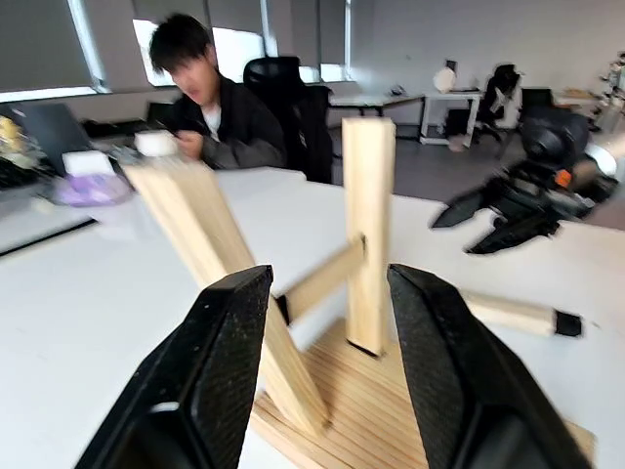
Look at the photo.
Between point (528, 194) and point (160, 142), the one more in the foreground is point (528, 194).
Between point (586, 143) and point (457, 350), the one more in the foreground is point (457, 350).
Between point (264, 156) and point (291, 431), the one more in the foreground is point (291, 431).
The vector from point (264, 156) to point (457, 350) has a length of 96.6 cm.
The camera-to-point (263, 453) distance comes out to 23.9 cm.
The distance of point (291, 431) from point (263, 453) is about 3.5 cm.
